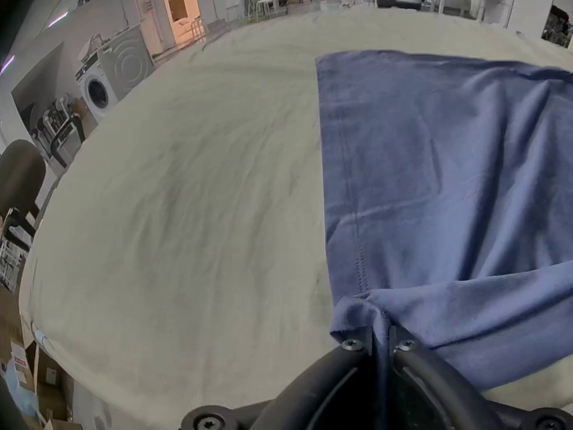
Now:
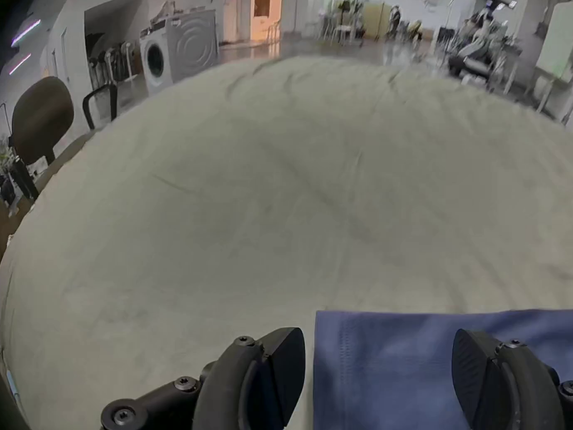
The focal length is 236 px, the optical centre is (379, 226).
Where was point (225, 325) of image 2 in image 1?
[228, 109]
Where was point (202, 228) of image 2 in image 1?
[208, 97]
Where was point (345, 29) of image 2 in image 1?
[267, 1]
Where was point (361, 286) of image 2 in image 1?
[291, 80]
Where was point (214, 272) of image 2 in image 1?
[219, 102]
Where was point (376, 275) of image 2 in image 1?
[298, 76]
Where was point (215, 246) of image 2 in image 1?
[217, 97]
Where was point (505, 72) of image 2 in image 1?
out of view
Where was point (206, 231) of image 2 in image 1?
[211, 96]
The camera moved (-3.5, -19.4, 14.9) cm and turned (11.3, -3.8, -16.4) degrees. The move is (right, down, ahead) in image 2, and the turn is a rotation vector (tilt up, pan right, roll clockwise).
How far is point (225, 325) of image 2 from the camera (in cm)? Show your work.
In image 1: (228, 109)
Lens distortion: too large to triangulate
Depth by eye: about 11.2 cm
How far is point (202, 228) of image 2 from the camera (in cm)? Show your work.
In image 1: (208, 97)
Lens distortion: too large to triangulate
Depth by eye: about 15.3 cm
